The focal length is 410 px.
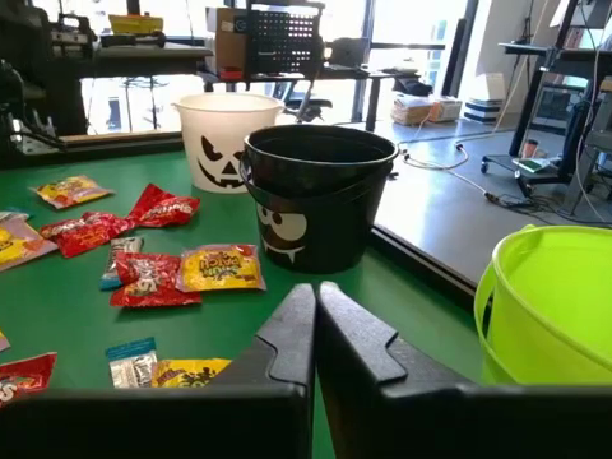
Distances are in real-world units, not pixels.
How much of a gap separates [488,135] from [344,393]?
17.421 feet

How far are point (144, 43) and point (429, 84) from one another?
4.149 m

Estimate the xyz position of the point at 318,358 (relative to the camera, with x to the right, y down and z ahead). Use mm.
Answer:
(3, 29, 92)

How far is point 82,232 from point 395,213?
2.492 metres

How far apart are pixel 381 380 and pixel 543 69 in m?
3.709

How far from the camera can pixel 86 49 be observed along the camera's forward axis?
0.514 meters

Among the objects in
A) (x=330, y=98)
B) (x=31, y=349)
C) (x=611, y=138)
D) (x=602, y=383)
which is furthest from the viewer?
(x=330, y=98)

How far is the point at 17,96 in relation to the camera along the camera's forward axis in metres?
0.577

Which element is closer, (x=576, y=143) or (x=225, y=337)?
(x=225, y=337)

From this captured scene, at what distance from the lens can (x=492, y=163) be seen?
3.855 meters

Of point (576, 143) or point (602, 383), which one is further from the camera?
point (576, 143)

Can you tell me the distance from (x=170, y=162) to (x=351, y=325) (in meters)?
0.663

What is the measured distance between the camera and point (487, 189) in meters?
3.271

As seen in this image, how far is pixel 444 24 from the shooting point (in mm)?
4607

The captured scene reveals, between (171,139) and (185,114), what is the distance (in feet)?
0.829

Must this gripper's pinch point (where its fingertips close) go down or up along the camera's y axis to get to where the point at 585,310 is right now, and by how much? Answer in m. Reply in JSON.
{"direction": "down", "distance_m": 0.032}

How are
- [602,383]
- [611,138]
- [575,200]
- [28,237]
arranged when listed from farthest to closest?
[575,200] > [611,138] > [28,237] > [602,383]

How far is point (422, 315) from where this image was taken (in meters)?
0.362

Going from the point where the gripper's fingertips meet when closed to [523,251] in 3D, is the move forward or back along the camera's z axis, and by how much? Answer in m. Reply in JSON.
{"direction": "forward", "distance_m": 0.144}

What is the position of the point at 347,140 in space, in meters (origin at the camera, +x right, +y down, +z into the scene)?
(0.044, -0.096, 0.456)

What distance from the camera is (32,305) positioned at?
0.326 m

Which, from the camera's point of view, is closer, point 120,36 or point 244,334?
point 244,334

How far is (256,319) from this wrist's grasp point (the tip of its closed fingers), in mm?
238

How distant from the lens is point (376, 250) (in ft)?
1.507

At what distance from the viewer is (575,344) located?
160 millimetres

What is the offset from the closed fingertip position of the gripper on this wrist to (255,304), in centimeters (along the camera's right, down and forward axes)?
(-4.7, 4.5, 24.7)

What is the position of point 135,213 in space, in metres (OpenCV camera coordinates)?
(-0.202, -0.019, 0.481)
